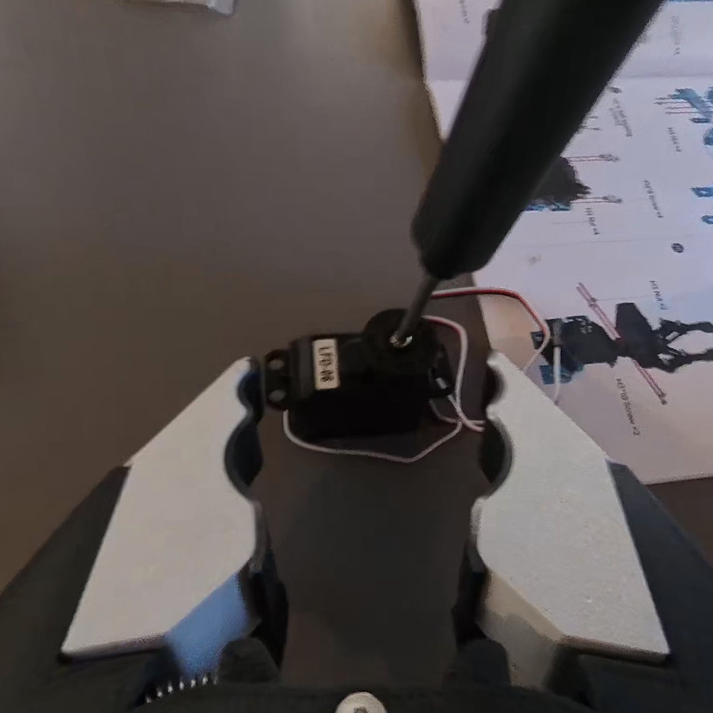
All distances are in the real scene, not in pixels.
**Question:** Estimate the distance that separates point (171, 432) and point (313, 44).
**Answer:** 23.5 cm

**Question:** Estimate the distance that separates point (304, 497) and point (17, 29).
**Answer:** 27.1 cm

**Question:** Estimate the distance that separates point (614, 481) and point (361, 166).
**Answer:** 18.0 cm

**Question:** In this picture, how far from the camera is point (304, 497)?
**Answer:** 15.2 cm

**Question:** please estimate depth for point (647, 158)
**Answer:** 22.7 cm

